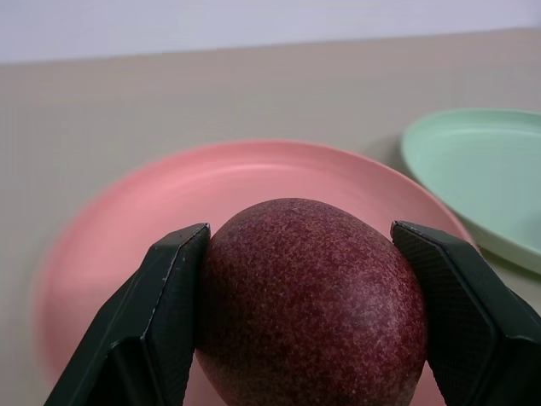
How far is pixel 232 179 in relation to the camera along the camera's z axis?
225 mm

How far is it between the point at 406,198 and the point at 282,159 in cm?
8.8

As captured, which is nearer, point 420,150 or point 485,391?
point 485,391

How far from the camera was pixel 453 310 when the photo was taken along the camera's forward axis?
2.70 inches

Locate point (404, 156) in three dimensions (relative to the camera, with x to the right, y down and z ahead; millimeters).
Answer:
(92, -32, 229)

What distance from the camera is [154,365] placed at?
60mm

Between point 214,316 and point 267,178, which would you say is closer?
point 214,316

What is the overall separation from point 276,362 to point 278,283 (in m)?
0.015

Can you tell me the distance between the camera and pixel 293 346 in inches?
2.53

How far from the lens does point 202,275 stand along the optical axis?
0.084 metres

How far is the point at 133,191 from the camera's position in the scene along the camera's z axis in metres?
0.197

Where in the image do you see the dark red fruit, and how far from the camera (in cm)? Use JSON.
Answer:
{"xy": [310, 300], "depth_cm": 6.7}

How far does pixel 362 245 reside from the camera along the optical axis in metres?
0.077

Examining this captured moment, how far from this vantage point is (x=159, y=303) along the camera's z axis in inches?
2.45

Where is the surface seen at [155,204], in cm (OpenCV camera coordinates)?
(-6.8, 0.1, 19.9)

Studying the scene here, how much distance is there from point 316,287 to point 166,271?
0.031 m

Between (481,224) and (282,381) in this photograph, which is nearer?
(282,381)

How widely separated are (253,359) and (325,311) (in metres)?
0.018
